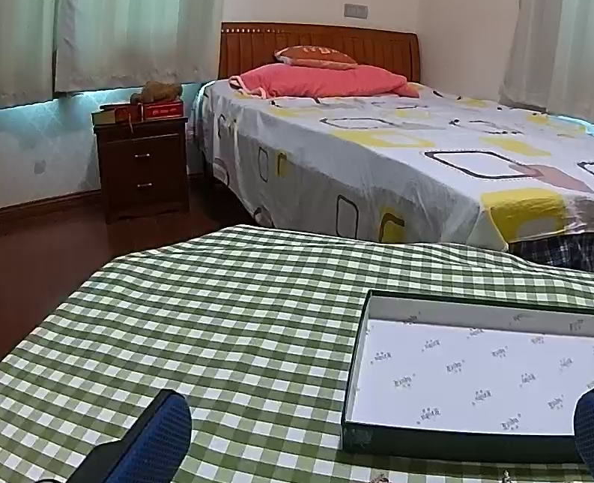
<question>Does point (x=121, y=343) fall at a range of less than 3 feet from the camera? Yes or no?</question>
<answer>Yes</answer>
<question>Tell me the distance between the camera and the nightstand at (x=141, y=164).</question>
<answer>7.1 feet</answer>
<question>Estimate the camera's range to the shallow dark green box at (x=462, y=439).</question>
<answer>1.0 feet</answer>
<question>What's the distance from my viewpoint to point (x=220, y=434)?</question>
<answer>1.2 feet</answer>
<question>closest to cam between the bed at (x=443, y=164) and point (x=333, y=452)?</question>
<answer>Point (x=333, y=452)</answer>
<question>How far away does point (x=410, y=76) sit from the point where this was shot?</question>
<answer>9.7 feet</answer>
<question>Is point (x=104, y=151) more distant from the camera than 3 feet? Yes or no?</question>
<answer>Yes</answer>
